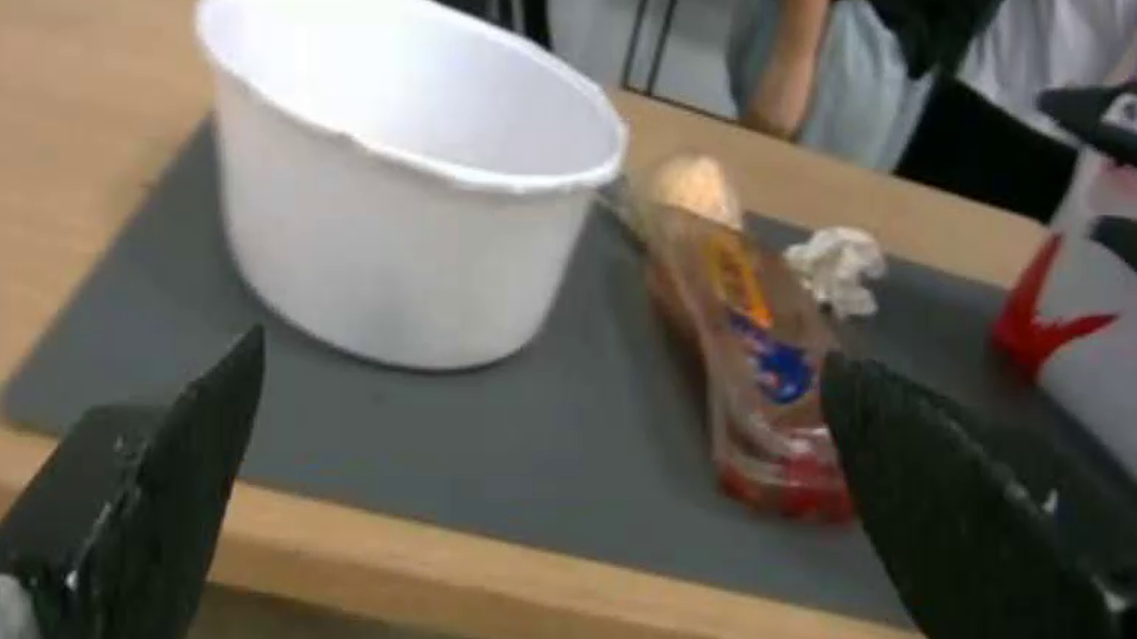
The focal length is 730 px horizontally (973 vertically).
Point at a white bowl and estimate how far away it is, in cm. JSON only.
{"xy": [418, 159], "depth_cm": 29.4}
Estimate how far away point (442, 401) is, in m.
0.353
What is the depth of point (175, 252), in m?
0.385
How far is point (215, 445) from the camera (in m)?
0.110
